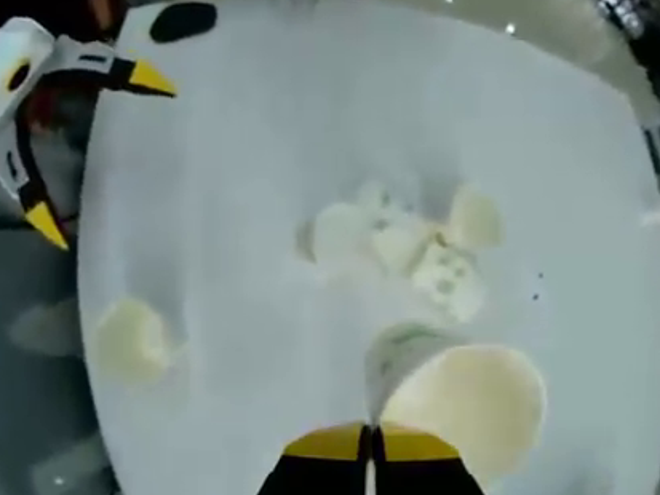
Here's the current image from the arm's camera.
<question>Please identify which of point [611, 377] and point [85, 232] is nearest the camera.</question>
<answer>Checking point [611, 377] against point [85, 232], the one with less depth is point [85, 232].</answer>
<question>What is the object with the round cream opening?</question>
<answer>Cup</answer>
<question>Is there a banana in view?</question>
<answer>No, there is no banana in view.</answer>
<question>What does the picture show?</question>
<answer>A gripper with yellow tips is at a cup on a white surface, with more pale objects scattered around and another gripper at the upper left.</answer>
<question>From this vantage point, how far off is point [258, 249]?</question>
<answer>The depth of point [258, 249] is 35.8 cm.</answer>
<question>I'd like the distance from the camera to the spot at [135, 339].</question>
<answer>In camera coordinates, the spot at [135, 339] has a depth of 24.9 cm.</answer>
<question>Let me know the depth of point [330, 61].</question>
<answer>The scene depth at point [330, 61] is 41.7 cm.</answer>
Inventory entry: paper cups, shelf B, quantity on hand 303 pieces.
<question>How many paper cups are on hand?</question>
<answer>There are 303 pieces on hand.</answer>
